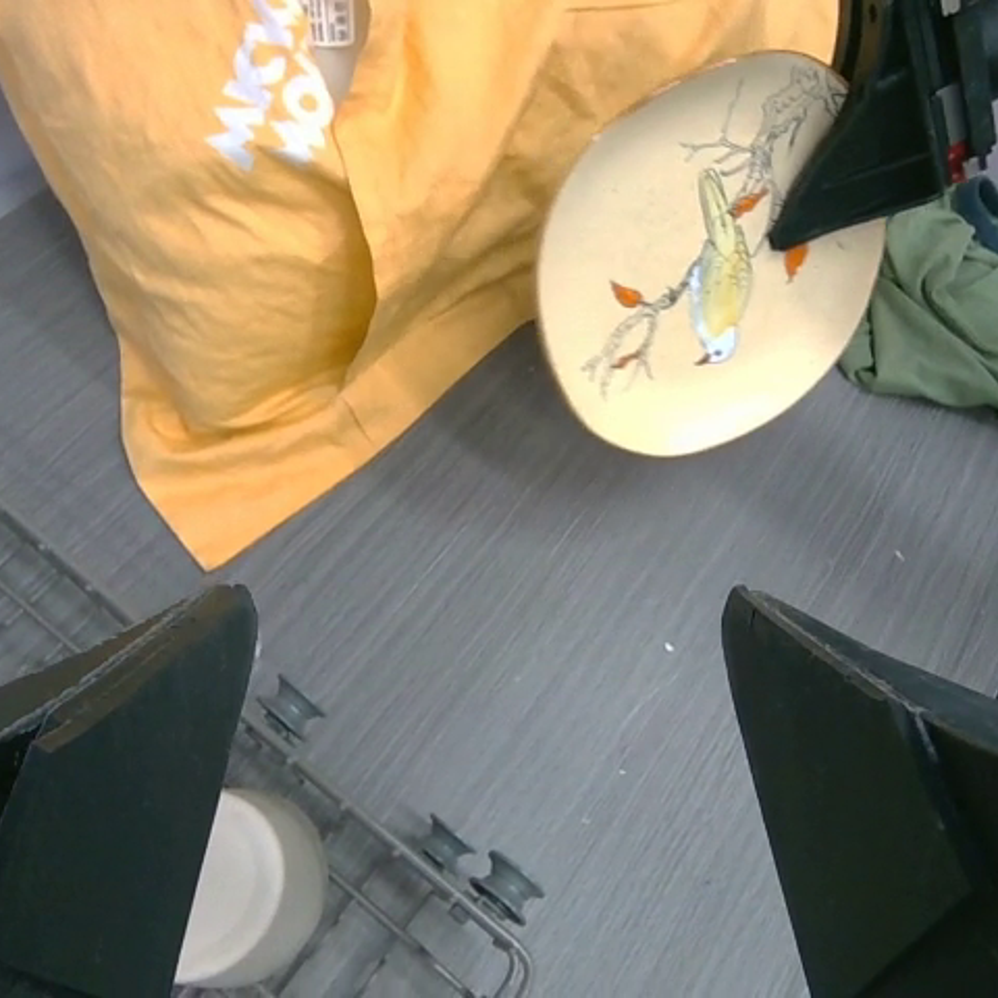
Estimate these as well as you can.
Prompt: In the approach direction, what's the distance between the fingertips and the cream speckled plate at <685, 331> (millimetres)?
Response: 260

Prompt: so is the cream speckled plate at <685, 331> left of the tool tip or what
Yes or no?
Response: no

